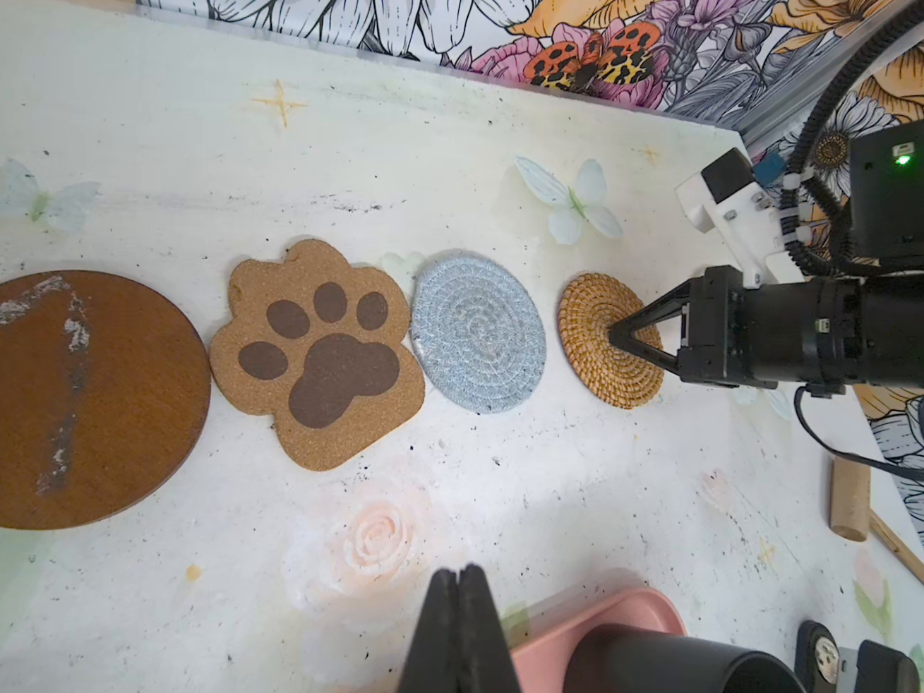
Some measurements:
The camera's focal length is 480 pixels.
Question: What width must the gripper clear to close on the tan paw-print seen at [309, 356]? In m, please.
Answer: 0.116 m

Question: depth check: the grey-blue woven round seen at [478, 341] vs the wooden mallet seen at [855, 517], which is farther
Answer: the wooden mallet

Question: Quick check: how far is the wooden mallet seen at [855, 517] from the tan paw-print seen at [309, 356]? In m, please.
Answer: 0.487 m

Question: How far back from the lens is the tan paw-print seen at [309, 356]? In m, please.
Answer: 0.270 m

